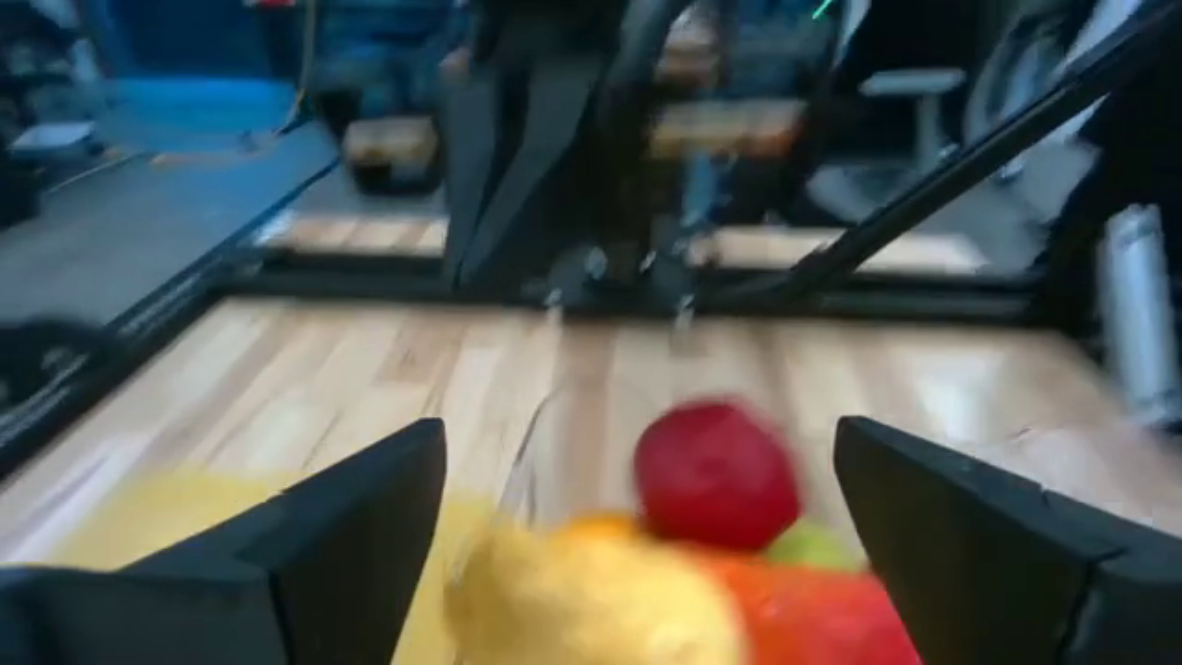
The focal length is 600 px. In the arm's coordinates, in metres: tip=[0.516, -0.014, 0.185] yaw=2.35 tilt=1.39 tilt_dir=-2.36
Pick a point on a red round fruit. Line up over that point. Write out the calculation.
Red round fruit: pixel (719, 473)
Spot straight below the gripper: below the image
Gap right in the image ≈ 0.032 m
Gap up in the image ≈ 0.074 m
Image right, in the arm's axes = (cos(yaw), sin(yaw)) = (cos(2.35), sin(2.35)) = (-0.703, 0.711)
Image up, in the arm's axes = (-sin(yaw), cos(yaw)) = (-0.711, -0.703)
Move = gap right × image right + gap up × image up = 0.032 × (-0.703, 0.711) + 0.074 × (-0.711, -0.703) = (-0.075, -0.029) m
Goal = tip + move = (0.516, -0.014) + (-0.075, -0.029) = (0.441, -0.043) m
Distance to move = √((-0.075)² + (-0.029)²) = 0.080 m
Lined up before moving (within 0.02 m)? 0.080 ≥ 0.02, so no
